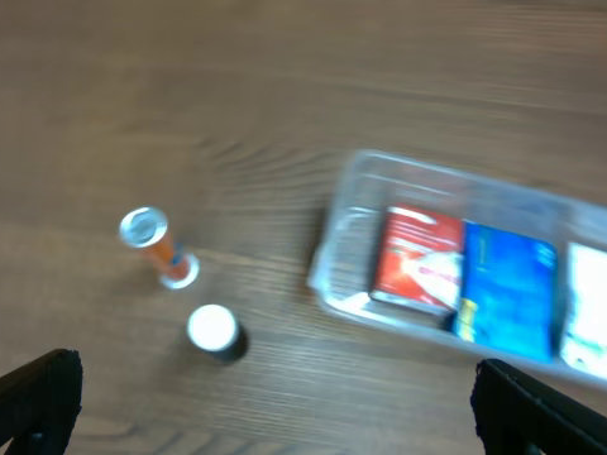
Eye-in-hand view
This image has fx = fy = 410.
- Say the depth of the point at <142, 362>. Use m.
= 0.355
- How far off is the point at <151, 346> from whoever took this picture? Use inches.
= 14.2
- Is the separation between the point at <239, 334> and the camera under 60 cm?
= yep
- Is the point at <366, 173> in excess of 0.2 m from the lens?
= yep
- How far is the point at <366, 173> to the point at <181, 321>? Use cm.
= 23.7
